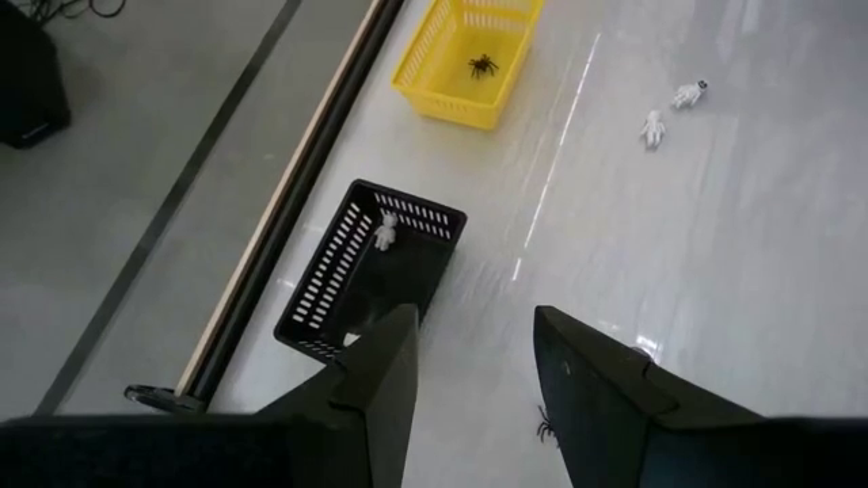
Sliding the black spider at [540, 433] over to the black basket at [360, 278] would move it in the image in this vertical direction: up.
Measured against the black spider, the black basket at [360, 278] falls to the left in the image.
